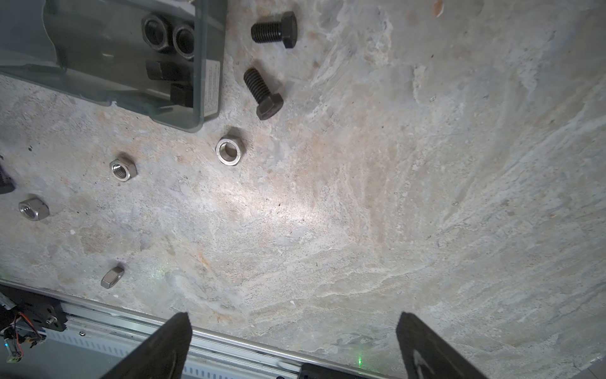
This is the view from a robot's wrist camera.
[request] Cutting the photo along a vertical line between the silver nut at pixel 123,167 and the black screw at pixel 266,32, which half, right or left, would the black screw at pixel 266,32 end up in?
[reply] Right
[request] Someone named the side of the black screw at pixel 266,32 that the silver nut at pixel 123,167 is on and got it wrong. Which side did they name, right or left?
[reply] Right
